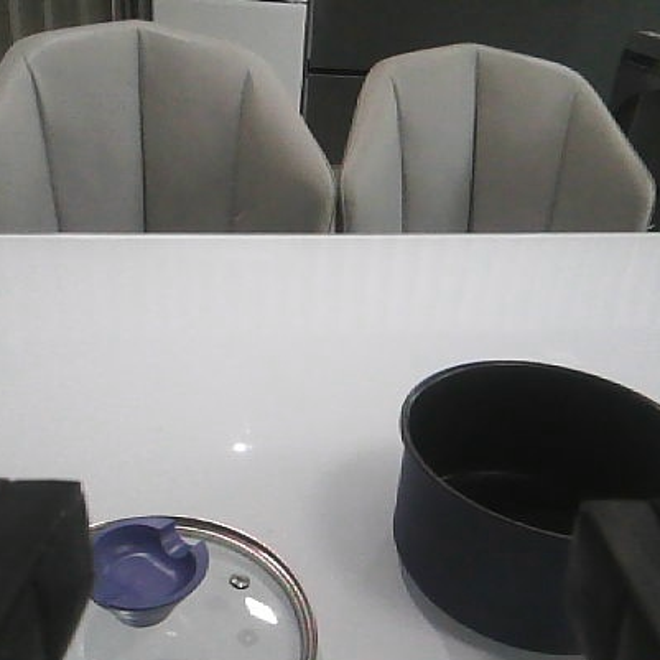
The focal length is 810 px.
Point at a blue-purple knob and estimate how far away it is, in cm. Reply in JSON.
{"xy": [147, 568], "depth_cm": 38.7}
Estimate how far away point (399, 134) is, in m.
1.185
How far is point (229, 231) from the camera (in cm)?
116.5
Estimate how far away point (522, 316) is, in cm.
79.0
